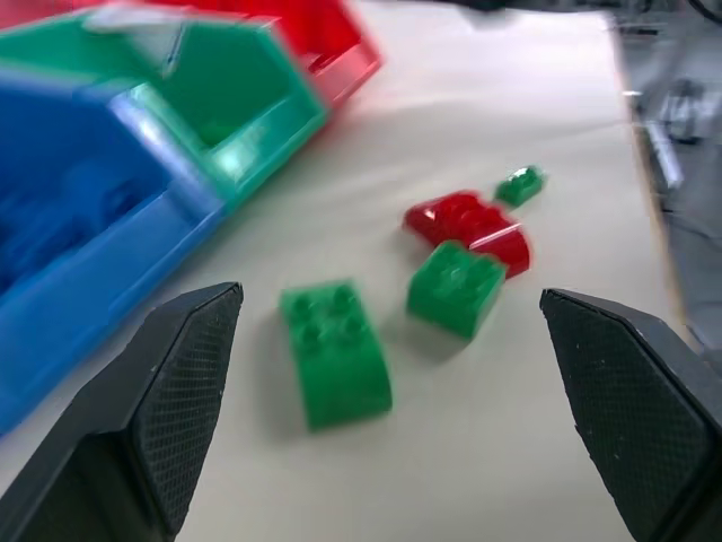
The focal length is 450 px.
Q: If you push the square green block located at (522,185) toward the centre of the photo, on which side of it are you, left or right?
A: right
Q: To push the square green block located at (522,185) off the nearer of the photo's left and right edges, which side of it do I poke, right or left?
A: left
Q: Does moving the small green studded plastic brick located at (334,343) rightward, as the camera sees it, eat into the gap between it and the red block located at (459,217)?
A: yes
Q: Drawing a vertical divider line midway between the red block located at (459,217) and the small green studded plastic brick located at (334,343), which side of it is the small green studded plastic brick located at (334,343) on, right or left?
A: left
Q: A scanner reads this picture one horizontal line at a time, beginning with the top line. Which of the square green block located at (522,185) or the small green studded plastic brick located at (334,343) does it reach first?
A: the square green block
